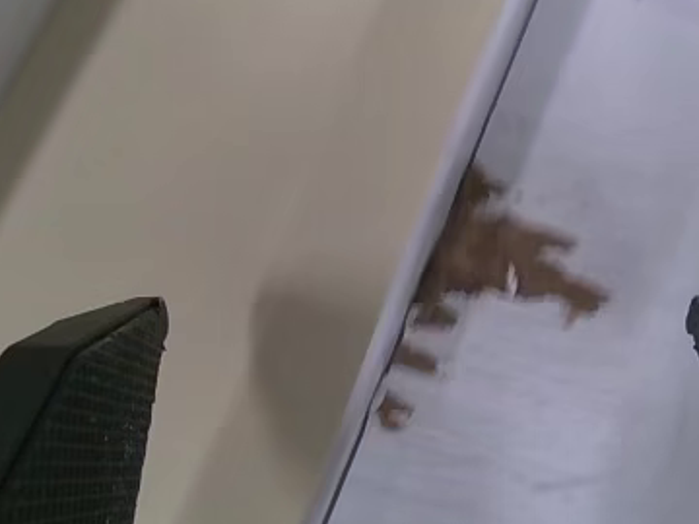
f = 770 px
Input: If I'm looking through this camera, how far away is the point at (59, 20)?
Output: 13.9 cm
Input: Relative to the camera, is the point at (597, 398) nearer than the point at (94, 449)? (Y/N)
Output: N
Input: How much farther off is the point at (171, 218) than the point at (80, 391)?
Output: 6.2 cm
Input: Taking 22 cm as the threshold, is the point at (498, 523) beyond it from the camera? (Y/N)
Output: N
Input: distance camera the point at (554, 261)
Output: 13.4 cm
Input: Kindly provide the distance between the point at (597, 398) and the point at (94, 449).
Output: 8.7 cm
